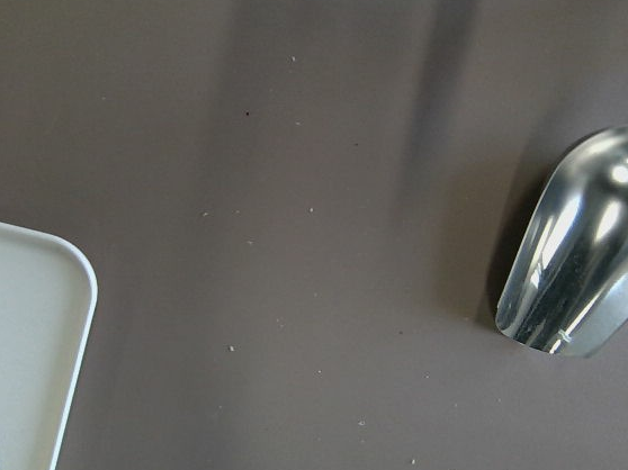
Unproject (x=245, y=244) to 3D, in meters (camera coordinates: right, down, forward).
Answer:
(-0.042, 0.006, 0.320)

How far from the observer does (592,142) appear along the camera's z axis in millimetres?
315

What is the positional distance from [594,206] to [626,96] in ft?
0.279

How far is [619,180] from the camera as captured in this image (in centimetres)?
30.9

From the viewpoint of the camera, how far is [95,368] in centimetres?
31.4

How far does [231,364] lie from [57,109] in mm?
186

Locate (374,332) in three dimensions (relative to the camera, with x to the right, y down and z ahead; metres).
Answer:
(0.038, 0.062, 0.329)

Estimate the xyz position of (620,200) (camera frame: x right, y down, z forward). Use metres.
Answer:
(0.181, -0.020, 0.310)

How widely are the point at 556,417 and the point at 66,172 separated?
1.137ft

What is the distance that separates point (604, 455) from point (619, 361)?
2.52 inches

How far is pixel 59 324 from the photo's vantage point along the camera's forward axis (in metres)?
0.309

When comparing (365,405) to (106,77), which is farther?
(365,405)

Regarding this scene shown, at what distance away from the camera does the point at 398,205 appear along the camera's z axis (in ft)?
1.076

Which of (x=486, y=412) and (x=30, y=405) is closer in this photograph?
(x=30, y=405)

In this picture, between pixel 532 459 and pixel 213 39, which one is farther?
pixel 532 459

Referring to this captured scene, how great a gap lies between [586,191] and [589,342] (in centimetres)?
9.5

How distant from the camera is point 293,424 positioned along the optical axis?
32.6 centimetres

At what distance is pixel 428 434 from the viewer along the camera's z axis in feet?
1.098

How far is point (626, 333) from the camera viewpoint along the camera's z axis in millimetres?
345

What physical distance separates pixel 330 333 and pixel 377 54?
176mm

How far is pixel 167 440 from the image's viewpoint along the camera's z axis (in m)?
0.320
